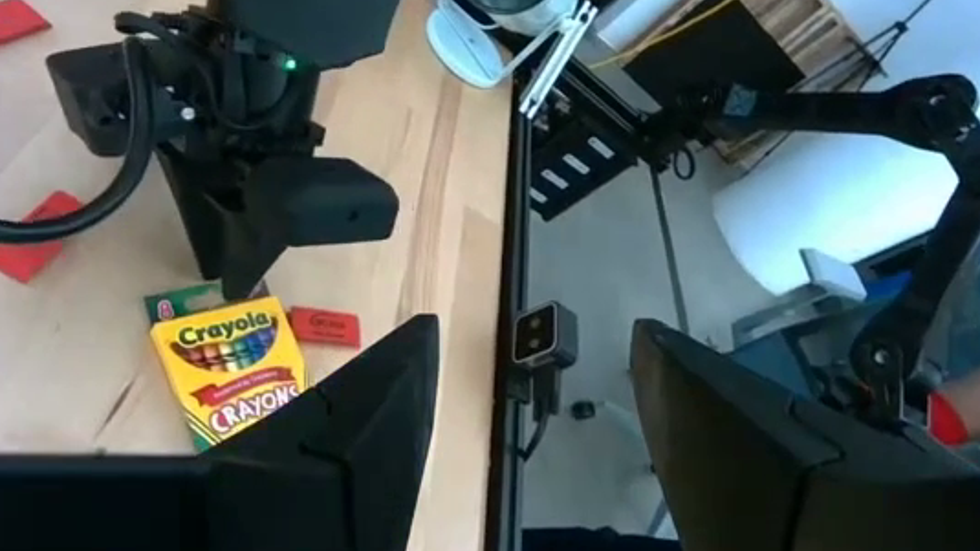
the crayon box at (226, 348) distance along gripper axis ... 18.6 centimetres.
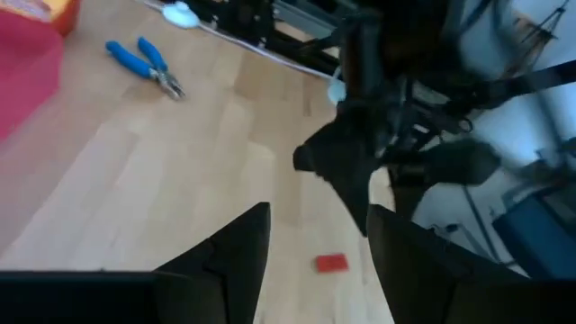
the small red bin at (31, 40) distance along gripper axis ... 28.4 centimetres.
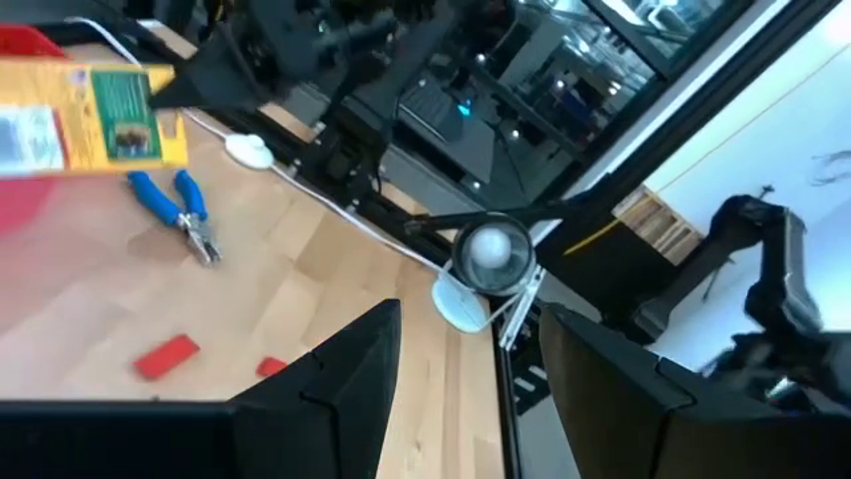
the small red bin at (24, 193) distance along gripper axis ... 23.1 centimetres.
